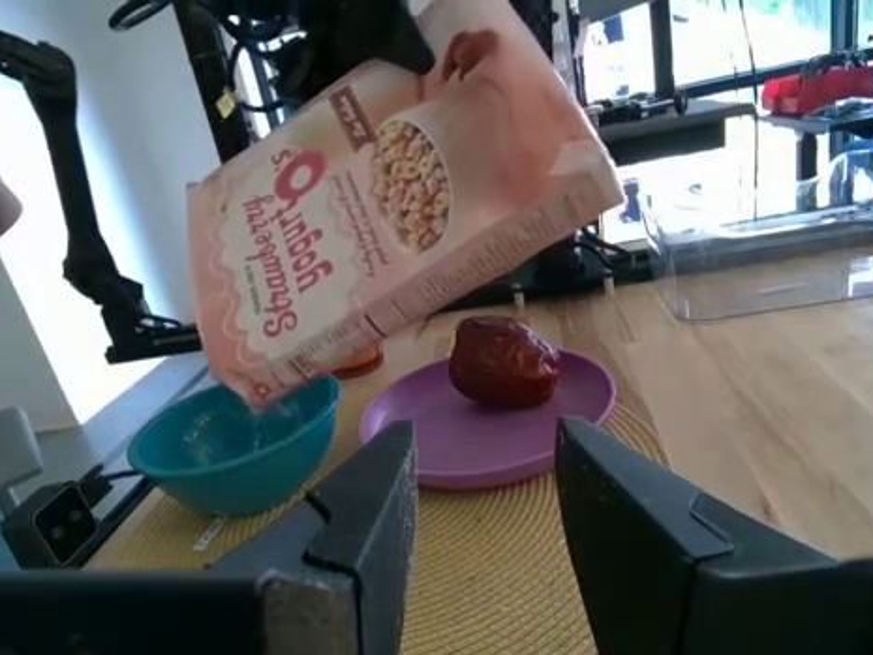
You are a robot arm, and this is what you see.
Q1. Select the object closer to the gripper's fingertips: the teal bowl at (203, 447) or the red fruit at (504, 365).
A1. the red fruit

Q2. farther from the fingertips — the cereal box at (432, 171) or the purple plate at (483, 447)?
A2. the purple plate

